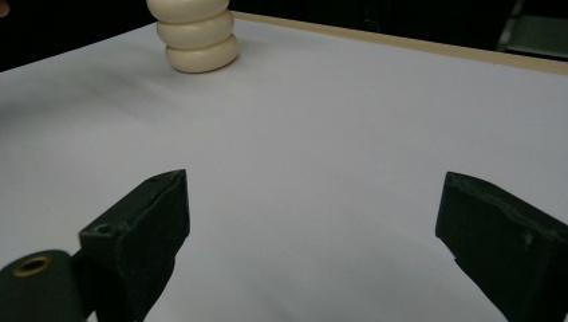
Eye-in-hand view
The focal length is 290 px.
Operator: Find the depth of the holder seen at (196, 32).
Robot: 35 centimeters.
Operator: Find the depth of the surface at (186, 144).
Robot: 28 centimeters.
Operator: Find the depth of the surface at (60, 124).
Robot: 32 centimeters.
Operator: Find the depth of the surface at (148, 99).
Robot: 35 centimeters.
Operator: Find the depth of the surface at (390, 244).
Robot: 18 centimeters.
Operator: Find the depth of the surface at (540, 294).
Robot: 6 centimeters.
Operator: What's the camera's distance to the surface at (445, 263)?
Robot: 17 centimeters.
